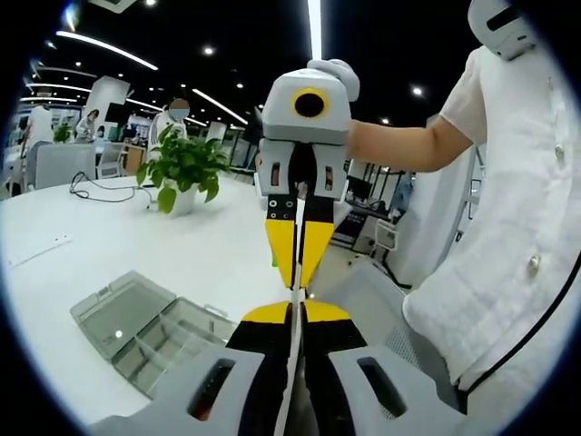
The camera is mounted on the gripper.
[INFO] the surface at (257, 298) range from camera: 357 millimetres
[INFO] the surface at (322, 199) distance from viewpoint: 143 millimetres
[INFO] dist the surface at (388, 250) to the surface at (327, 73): 2767 millimetres
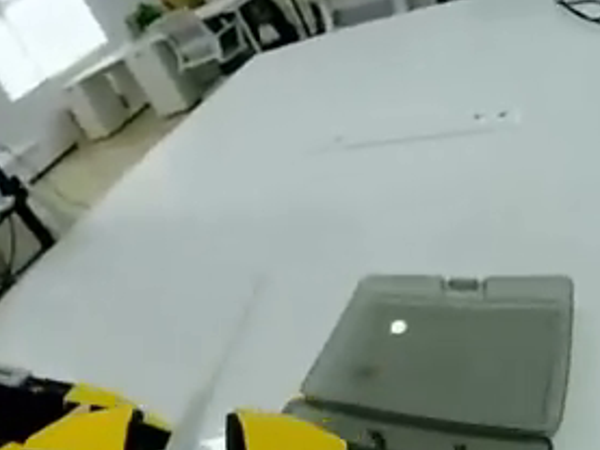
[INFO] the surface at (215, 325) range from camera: 424 millimetres
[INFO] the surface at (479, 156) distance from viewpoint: 469 millimetres
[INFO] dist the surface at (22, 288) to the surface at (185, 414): 489 millimetres
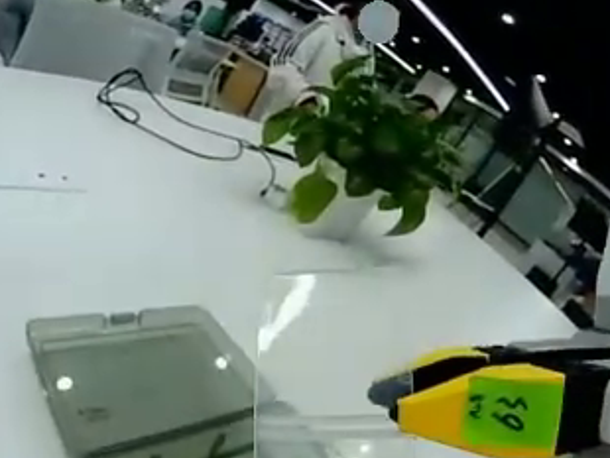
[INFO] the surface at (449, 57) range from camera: 5091 millimetres
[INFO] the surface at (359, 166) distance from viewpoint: 667 millimetres
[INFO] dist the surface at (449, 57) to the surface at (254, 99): 2660 millimetres
